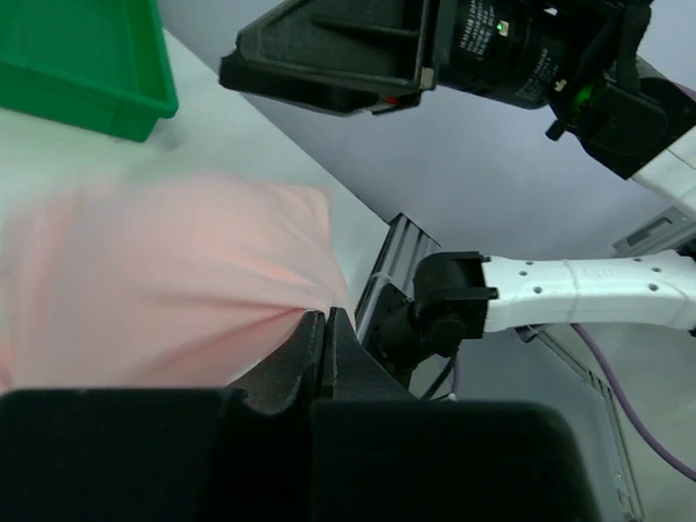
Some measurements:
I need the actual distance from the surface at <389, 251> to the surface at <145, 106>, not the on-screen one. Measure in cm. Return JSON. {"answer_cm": 37.1}
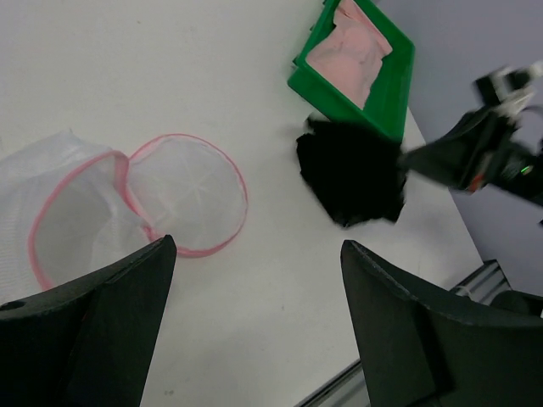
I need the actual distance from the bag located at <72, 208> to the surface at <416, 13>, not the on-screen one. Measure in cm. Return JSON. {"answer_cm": 86.5}
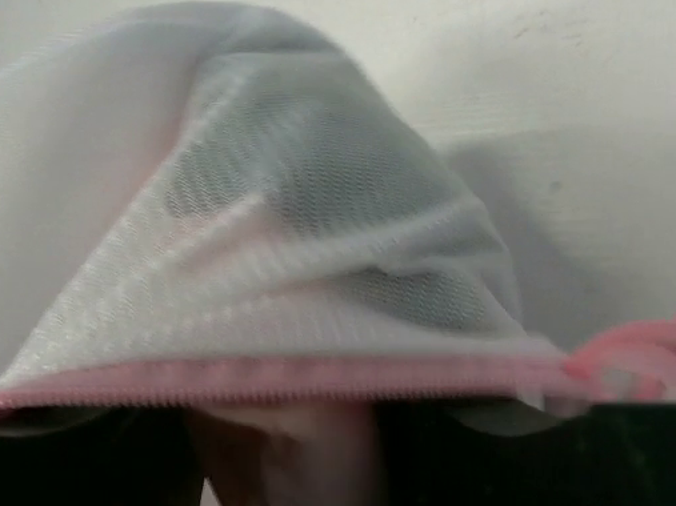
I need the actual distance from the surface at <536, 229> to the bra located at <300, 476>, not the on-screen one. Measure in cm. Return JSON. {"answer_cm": 15.0}
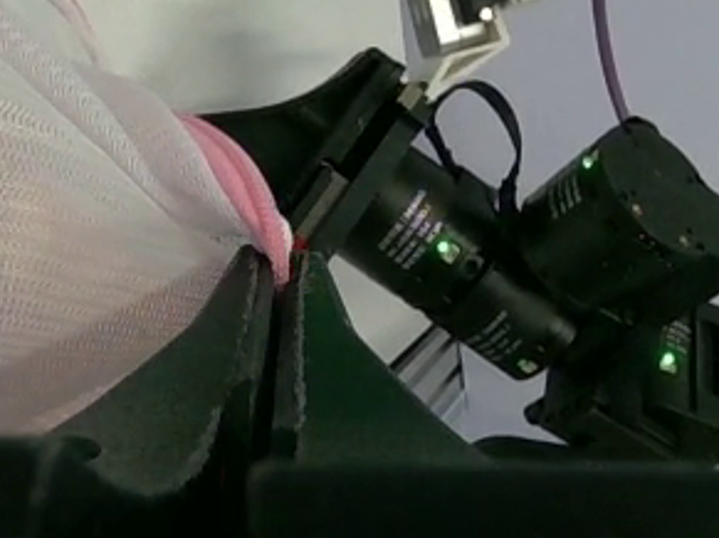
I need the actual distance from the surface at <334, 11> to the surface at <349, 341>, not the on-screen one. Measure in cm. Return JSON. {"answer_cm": 56.8}
